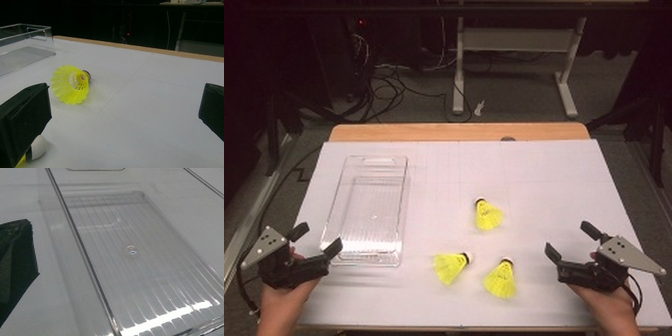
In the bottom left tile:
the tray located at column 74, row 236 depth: 14.3 cm.
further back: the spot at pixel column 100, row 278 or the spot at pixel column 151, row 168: The spot at pixel column 151, row 168.
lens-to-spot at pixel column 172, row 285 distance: 22.2 cm.
